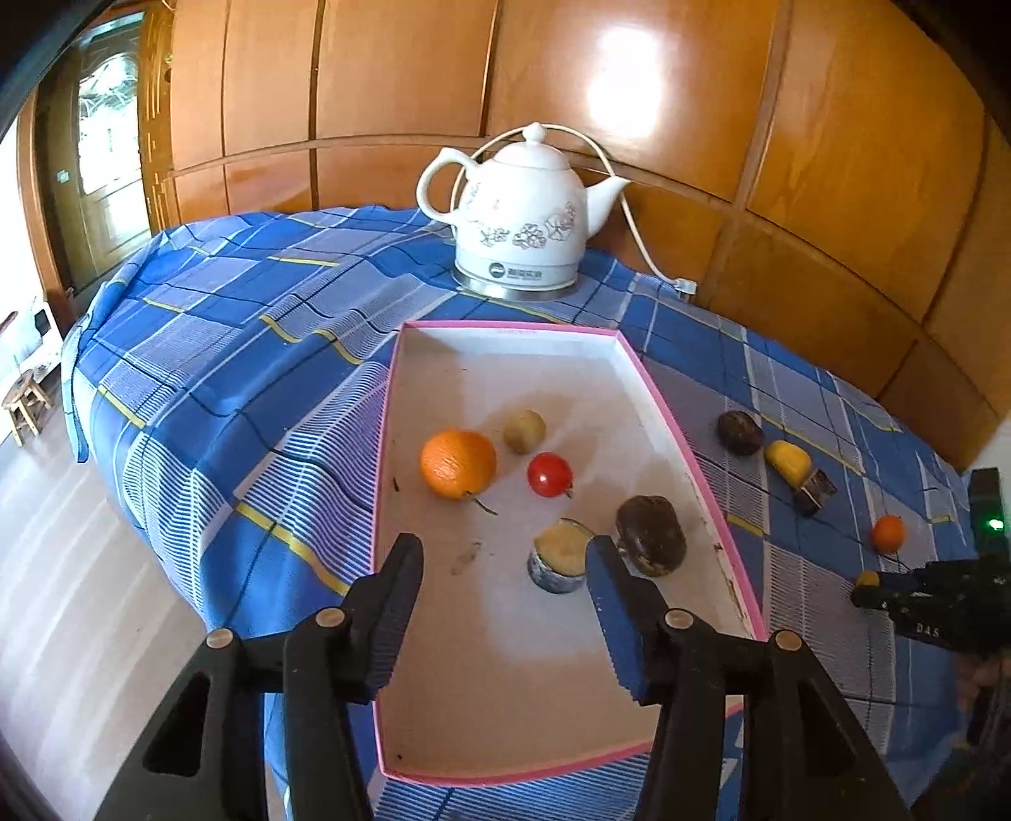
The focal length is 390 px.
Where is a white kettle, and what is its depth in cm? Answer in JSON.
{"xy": [524, 218], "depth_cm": 34.1}
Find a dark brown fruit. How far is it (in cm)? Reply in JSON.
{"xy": [651, 537], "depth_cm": 18.1}
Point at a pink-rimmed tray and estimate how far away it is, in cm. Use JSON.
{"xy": [503, 688], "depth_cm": 15.3}
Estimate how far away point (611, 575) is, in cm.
9.6
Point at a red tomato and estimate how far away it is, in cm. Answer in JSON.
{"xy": [549, 474], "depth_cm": 21.4}
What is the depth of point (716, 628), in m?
0.179
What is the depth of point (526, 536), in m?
0.211
